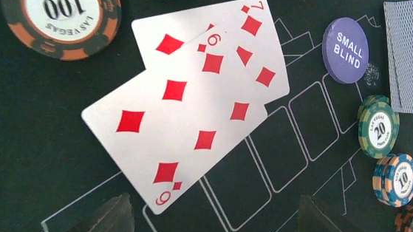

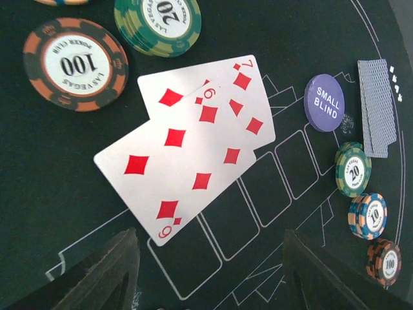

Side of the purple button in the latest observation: right.
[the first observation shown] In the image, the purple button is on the right.
